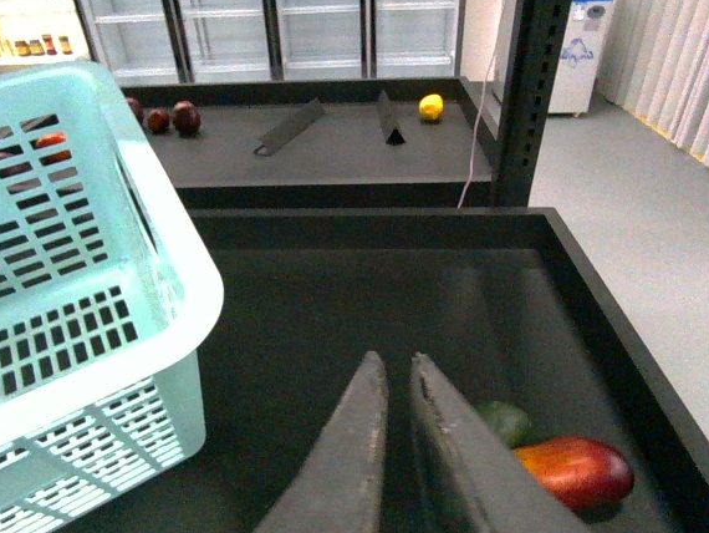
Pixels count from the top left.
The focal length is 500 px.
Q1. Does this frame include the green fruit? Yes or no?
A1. Yes.

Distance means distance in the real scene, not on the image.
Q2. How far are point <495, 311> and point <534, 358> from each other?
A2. ~3.9 inches

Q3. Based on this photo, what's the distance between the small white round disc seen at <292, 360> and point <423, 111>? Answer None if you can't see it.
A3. None

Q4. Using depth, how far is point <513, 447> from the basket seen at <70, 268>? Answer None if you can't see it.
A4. Looks like 18.3 inches.

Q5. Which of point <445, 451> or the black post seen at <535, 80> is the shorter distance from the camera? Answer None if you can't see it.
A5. It looks like point <445, 451> is nearer.

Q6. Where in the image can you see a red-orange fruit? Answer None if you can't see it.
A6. <575, 468>

